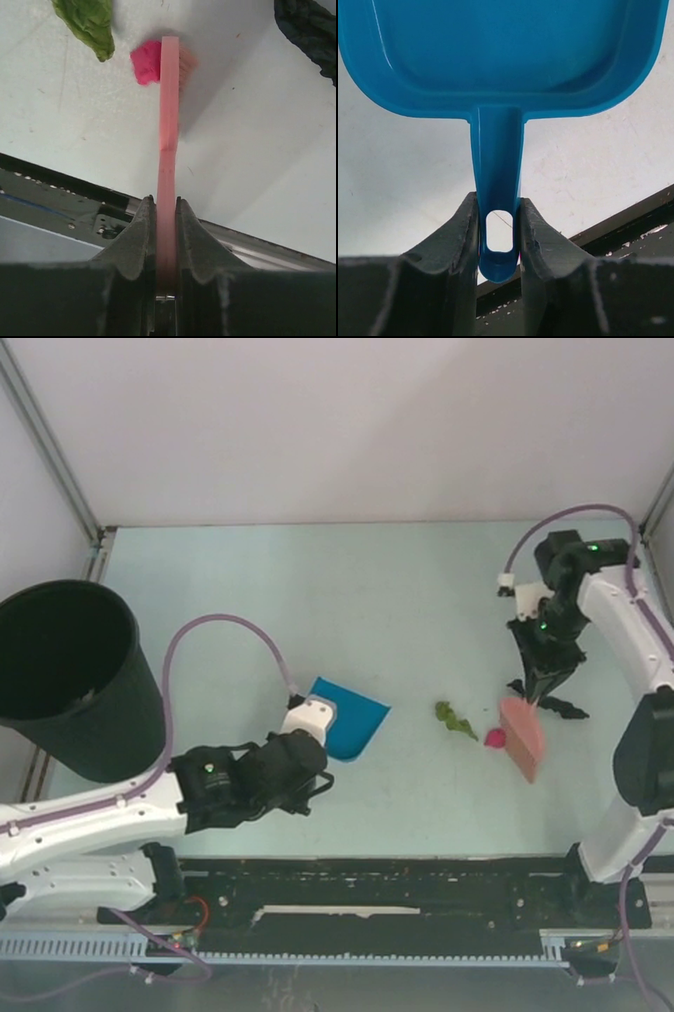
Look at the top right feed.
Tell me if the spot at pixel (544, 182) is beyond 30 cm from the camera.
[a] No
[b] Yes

[a]

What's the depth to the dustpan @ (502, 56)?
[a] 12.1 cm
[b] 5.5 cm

[a]

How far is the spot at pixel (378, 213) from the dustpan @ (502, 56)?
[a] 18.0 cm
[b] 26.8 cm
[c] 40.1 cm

[a]

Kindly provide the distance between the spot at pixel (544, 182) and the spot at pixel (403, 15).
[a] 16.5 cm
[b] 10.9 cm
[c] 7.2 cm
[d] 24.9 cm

[a]

